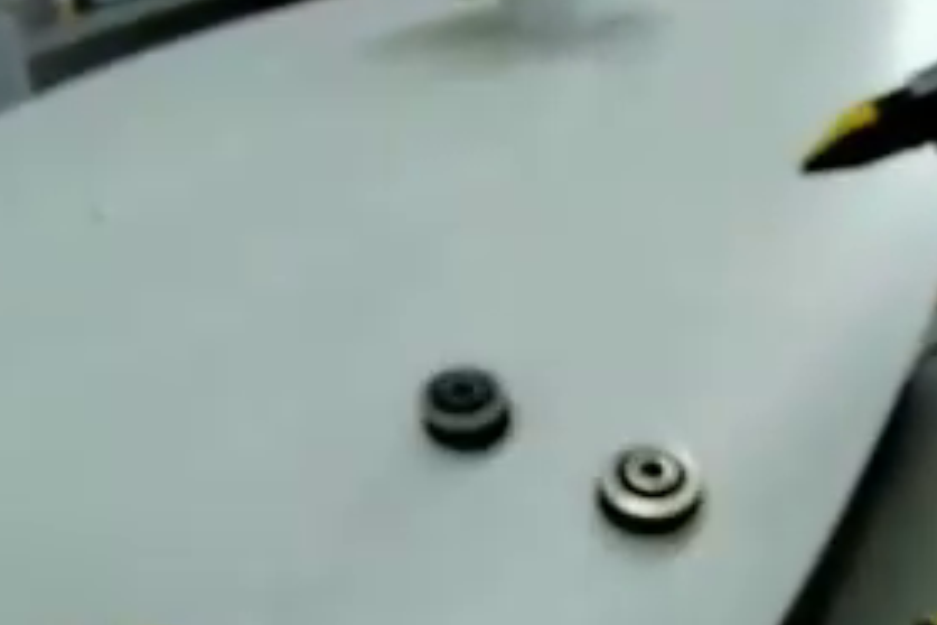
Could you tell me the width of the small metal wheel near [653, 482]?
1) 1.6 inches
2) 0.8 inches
1
